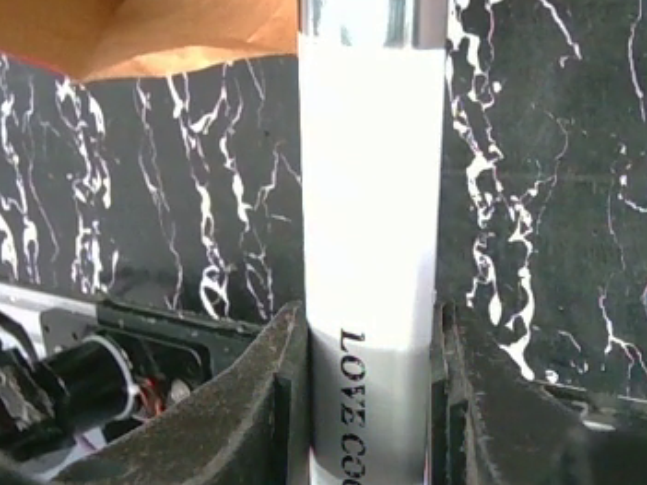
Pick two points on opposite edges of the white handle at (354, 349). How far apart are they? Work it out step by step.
Actual span ≈ 1.8 cm
Opposite edges: (312, 349), (428, 349)
Span in the image = 428 - 312 = 116 px
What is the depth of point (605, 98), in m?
0.343
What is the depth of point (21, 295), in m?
0.676
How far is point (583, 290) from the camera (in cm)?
37.1
